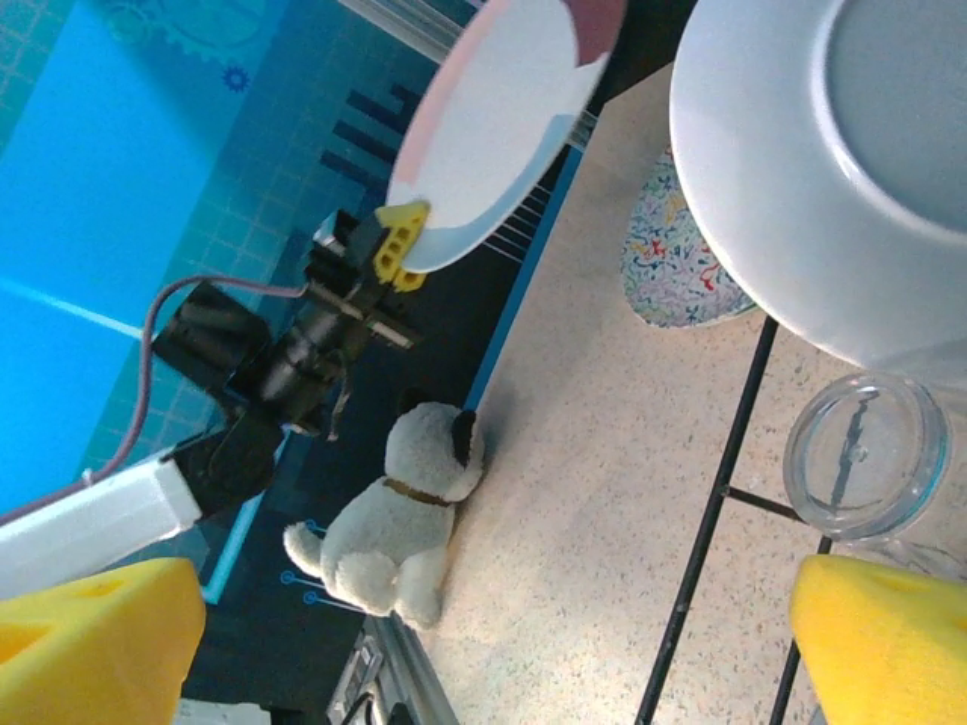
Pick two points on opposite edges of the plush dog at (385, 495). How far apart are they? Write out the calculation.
True size: about 22.1 cm
Edges: (352, 604), (413, 403)
Size in pixels = sqrt((413 - 352)^2 + (604 - 403)^2) = 210 px
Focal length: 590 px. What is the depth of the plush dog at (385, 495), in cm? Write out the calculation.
Depth = focal length * true size / size in pixels = 590 * 22.1 / 210 = 62.1 cm
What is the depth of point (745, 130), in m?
0.207
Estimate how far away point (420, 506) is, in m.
0.633
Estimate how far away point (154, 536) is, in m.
0.419
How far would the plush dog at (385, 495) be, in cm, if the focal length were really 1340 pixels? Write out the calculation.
Depth = focal length * true size / size in pixels = 1340 * 22.1 / 210 = 141.0 cm
